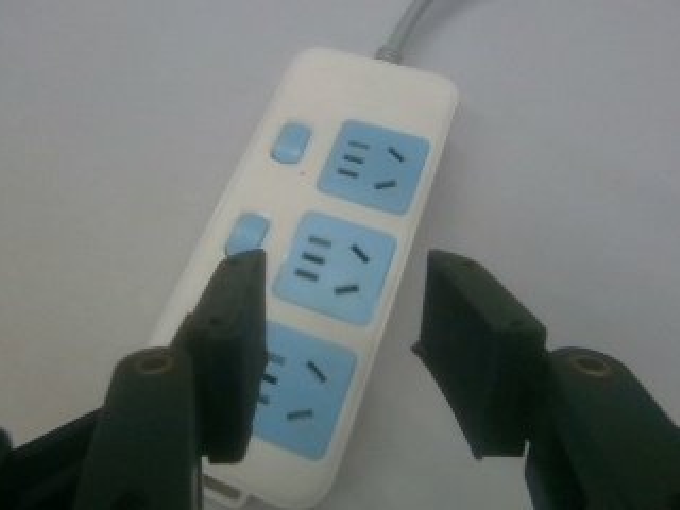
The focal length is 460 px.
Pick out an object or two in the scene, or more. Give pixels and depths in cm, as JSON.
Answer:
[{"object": "strip", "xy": [334, 264], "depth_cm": 15.6}]

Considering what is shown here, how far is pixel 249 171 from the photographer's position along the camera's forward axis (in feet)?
0.565

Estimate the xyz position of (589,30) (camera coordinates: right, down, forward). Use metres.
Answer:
(0.123, -0.111, 0.236)

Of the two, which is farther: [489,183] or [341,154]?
[489,183]

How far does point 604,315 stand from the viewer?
181 mm

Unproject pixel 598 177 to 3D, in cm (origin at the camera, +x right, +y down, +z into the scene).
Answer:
(10.9, -3.3, 20.4)

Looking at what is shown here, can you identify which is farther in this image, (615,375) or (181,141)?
(181,141)

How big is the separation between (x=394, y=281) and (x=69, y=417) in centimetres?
13.0

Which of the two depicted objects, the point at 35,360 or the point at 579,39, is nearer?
the point at 35,360

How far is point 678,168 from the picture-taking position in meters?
0.206

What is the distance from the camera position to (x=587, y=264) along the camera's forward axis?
0.620ft

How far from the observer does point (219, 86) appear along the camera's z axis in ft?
0.733

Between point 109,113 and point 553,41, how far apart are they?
0.220 meters

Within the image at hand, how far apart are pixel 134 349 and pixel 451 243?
0.437ft

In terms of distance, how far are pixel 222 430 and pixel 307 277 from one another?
8.4cm

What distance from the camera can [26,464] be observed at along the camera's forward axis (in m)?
0.057

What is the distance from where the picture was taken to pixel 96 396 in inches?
6.58

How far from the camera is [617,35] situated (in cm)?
23.5
